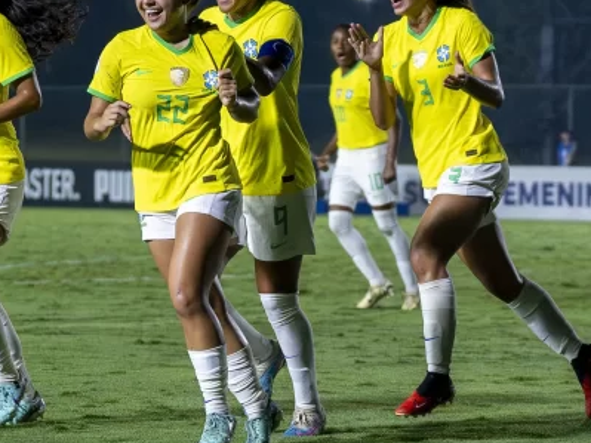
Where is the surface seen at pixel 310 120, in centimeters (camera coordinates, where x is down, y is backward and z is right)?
(-258, -4746, 38)

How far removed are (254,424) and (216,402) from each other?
0.19m

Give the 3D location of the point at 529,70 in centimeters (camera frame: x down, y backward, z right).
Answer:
(-473, -5843, 731)

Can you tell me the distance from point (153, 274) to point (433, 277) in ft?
34.5

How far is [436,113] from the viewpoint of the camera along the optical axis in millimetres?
8841

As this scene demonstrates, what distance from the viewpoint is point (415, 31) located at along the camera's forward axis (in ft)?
29.1

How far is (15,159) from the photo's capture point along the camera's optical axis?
8.38 meters

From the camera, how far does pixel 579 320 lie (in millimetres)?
14707

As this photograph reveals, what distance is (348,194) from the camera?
52.1 ft

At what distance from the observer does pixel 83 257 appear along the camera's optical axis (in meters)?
21.8

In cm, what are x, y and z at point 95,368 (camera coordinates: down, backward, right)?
(87, -1100, -119)

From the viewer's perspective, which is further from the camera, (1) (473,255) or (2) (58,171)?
(2) (58,171)

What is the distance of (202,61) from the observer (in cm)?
740

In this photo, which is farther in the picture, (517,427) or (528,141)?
(528,141)

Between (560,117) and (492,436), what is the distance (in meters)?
37.9

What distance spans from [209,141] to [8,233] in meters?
1.44

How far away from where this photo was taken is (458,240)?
8711 mm

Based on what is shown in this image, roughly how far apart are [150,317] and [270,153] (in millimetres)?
6596

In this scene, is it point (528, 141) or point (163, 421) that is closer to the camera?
point (163, 421)

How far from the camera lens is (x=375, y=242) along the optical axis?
25.3 meters

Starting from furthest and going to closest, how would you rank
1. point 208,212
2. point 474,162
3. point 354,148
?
point 354,148, point 474,162, point 208,212

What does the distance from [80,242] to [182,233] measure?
17346 millimetres

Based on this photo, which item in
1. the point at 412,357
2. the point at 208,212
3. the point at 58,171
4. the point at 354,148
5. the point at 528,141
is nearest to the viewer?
the point at 208,212
